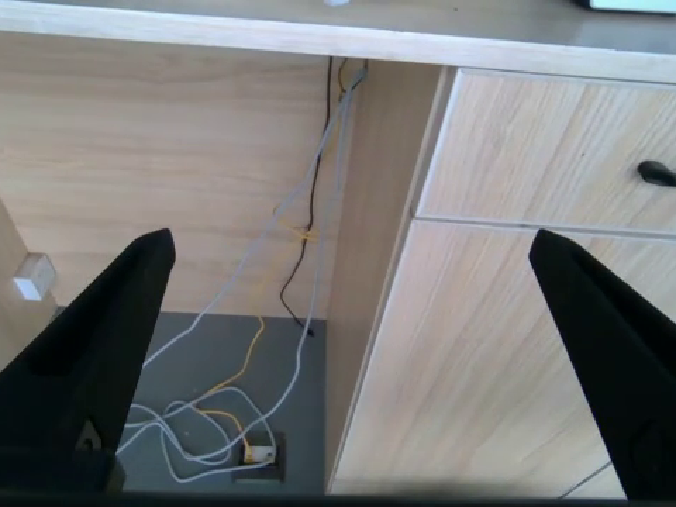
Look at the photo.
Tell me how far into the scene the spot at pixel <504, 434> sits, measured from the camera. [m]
~0.687 m.

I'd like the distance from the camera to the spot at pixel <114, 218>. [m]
~1.154 m.

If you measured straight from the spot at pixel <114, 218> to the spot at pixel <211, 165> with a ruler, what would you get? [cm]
~31.3 cm.

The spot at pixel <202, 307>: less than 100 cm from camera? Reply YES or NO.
NO.

